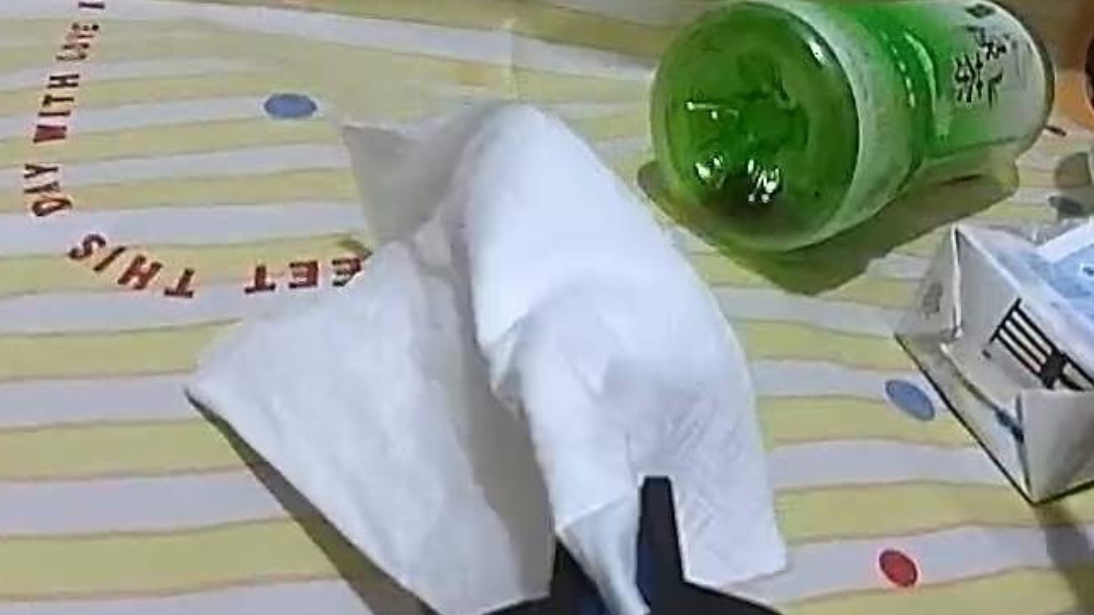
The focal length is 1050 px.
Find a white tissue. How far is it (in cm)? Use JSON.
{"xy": [529, 351], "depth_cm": 13.2}
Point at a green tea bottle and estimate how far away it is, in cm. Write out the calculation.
Position in the image: (794, 114)
Endpoints: (852, 2), (852, 227)
Size in pixels = 227 − 2 = 225 px
True size ≈ 6.0 cm
Distance = focal length × true size ÷ size in pixels = 1050 × 6.0 ÷ 225 = 28.0 cm
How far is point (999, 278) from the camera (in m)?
0.250
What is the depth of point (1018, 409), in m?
0.247
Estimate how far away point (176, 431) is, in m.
0.198
